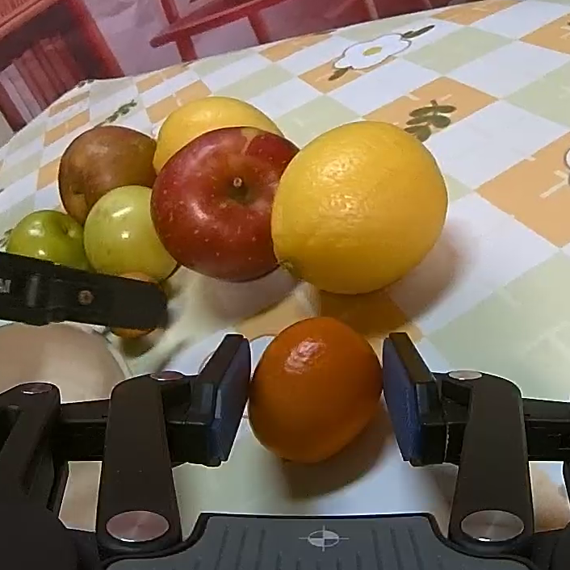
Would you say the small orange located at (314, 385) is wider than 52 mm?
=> No
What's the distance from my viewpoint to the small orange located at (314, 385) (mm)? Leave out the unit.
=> 132
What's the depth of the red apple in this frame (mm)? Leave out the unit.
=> 225
